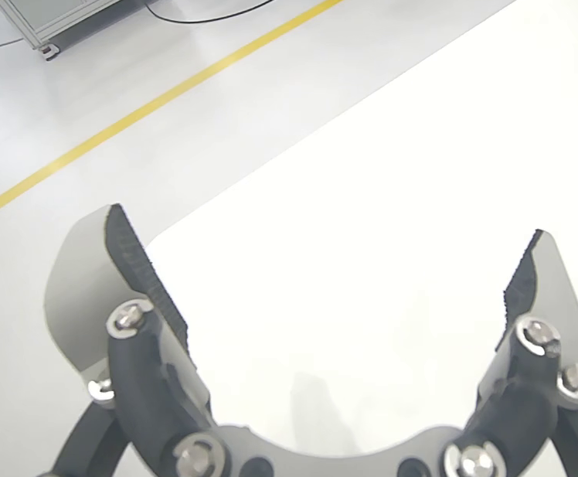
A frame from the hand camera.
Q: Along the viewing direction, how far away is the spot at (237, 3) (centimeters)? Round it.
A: 213cm.
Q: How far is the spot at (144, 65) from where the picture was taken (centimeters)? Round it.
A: 197cm.
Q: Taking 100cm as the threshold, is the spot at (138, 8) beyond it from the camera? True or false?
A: True.
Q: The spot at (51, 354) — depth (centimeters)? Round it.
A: 109cm.
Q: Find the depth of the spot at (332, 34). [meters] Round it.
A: 1.64m.
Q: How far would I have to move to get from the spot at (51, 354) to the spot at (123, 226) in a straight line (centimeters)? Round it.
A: 120cm.
